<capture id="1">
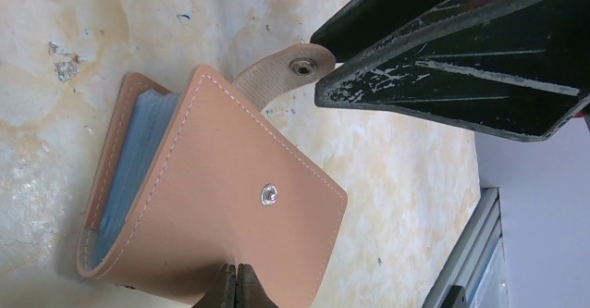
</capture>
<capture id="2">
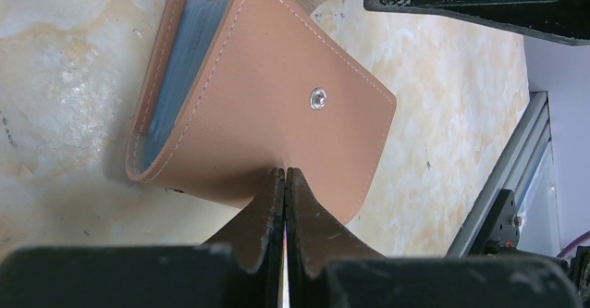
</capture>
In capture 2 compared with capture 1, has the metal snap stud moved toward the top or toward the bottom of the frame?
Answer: toward the top
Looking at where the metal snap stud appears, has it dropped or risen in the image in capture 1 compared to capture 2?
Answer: dropped
